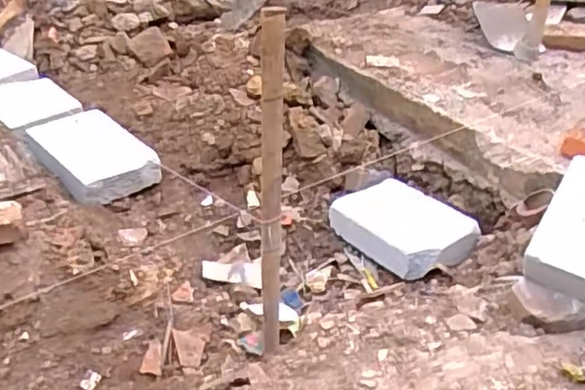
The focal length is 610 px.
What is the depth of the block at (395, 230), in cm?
136.1
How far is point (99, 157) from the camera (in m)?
1.467
